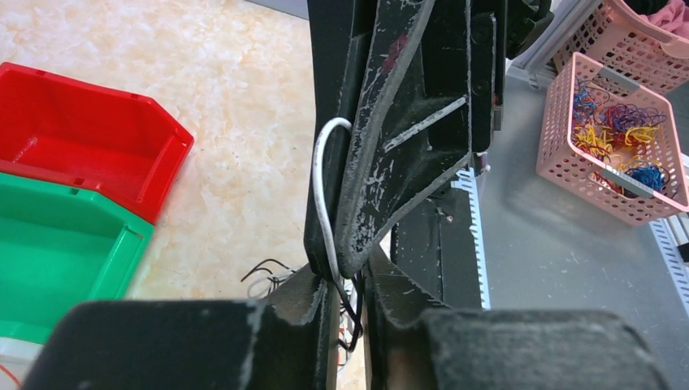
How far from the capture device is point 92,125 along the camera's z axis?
1.285 ft

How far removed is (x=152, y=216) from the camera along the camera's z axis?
35.3 centimetres

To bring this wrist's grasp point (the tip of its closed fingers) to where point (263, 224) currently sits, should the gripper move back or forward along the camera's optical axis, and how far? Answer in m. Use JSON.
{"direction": "forward", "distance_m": 0.269}

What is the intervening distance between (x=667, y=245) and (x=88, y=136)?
2.893ft

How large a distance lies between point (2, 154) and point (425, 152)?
1.465 ft

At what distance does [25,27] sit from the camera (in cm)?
46.8

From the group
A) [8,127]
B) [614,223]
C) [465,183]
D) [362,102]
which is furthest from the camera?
[614,223]

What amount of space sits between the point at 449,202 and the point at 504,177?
134 millimetres

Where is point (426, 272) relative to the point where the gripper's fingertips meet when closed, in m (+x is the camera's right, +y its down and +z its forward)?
(0.095, 0.078, 0.292)

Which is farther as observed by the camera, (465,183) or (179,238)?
(465,183)

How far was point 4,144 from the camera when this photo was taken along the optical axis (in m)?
0.357

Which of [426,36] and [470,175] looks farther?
[470,175]

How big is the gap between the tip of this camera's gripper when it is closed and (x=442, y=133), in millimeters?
57

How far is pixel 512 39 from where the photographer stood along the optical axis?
0.753 feet

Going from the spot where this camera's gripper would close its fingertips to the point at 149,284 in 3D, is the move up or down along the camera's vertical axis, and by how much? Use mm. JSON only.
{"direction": "down", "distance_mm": 71}

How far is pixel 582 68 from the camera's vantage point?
68.7 cm

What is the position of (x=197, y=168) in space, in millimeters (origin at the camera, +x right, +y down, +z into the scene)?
(-188, -33, 432)

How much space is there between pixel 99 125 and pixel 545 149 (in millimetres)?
651

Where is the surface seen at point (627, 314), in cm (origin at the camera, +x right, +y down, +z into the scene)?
(39.4, 17.0, 49.3)

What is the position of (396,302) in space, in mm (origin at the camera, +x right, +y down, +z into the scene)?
(10, 23, 74)

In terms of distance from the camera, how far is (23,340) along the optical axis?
0.032 meters

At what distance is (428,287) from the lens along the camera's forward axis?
0.086 m

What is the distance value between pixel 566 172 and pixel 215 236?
533 mm

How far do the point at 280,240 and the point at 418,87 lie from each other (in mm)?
321

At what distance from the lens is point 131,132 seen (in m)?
0.396

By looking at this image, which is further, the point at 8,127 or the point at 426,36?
the point at 8,127

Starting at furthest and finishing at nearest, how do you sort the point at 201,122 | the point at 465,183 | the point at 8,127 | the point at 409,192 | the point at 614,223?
the point at 614,223 > the point at 465,183 > the point at 201,122 > the point at 8,127 > the point at 409,192
